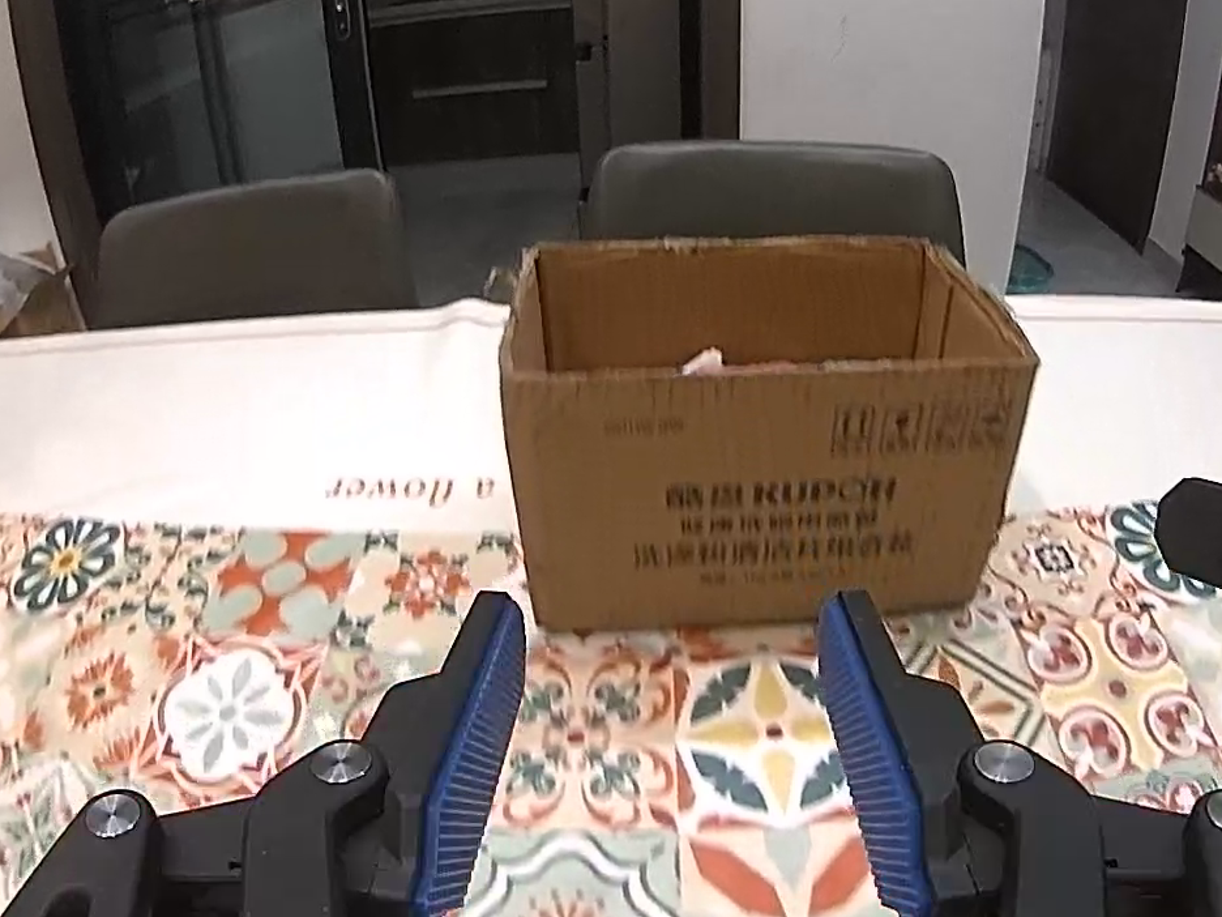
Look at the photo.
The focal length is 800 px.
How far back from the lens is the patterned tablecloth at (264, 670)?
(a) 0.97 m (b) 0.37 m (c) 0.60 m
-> (b) 0.37 m
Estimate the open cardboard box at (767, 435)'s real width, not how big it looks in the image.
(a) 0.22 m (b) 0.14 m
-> (a) 0.22 m
